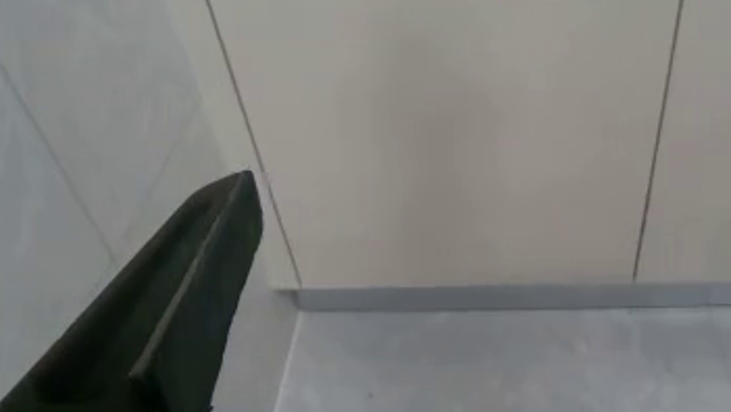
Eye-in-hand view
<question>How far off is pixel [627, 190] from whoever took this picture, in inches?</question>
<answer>About 25.1 in</answer>
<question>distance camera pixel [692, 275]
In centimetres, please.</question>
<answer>About 70.6 cm</answer>
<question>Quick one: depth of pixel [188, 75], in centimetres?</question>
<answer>About 61.2 cm</answer>
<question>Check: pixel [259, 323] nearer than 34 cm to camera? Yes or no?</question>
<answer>No</answer>
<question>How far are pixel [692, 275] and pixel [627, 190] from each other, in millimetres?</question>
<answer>About 154 mm</answer>
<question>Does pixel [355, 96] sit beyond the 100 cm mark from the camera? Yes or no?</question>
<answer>No</answer>
